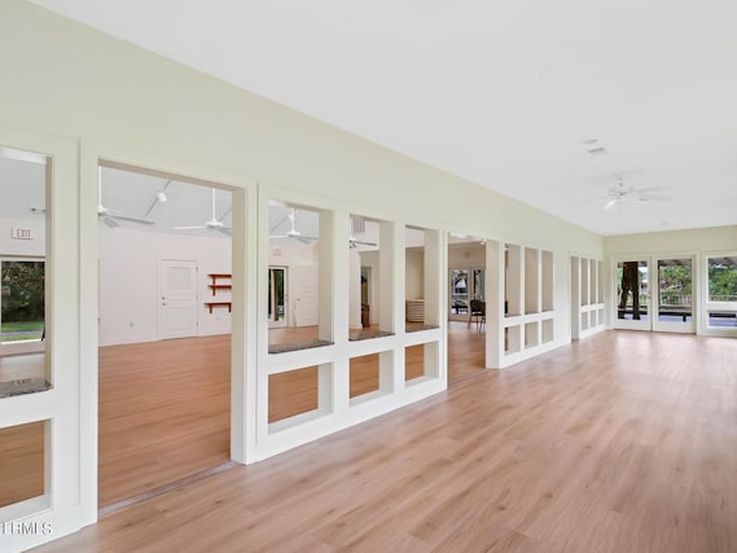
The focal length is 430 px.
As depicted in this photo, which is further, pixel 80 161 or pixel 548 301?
pixel 548 301

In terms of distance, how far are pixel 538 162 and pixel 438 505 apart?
13.3 feet

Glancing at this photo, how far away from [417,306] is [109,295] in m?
9.10

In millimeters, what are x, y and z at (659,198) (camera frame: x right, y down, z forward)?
(4503, -1201, 6693)

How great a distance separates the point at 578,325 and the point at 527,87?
8128mm

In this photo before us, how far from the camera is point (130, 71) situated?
8.53ft

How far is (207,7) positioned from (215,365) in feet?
18.7

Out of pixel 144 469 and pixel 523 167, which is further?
pixel 523 167

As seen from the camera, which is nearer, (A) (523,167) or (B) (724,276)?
(A) (523,167)

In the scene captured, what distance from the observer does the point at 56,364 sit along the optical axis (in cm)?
226

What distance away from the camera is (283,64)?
9.37 feet

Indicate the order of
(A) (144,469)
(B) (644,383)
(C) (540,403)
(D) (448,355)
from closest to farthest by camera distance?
(A) (144,469)
(C) (540,403)
(B) (644,383)
(D) (448,355)

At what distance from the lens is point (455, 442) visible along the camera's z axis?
3605 millimetres

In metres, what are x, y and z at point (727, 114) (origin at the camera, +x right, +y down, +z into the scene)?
(3.05, -1.38, 3.68)

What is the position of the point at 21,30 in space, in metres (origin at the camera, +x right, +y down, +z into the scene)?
(-1.78, -1.26, 2.20)

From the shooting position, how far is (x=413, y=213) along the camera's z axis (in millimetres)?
4834

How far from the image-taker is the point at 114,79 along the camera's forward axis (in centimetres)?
253

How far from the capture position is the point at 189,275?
10.9m

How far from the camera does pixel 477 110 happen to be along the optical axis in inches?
143

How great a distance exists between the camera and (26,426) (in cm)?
395

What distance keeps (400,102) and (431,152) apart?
128cm

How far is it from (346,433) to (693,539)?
8.05 feet

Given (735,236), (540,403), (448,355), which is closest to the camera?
(540,403)
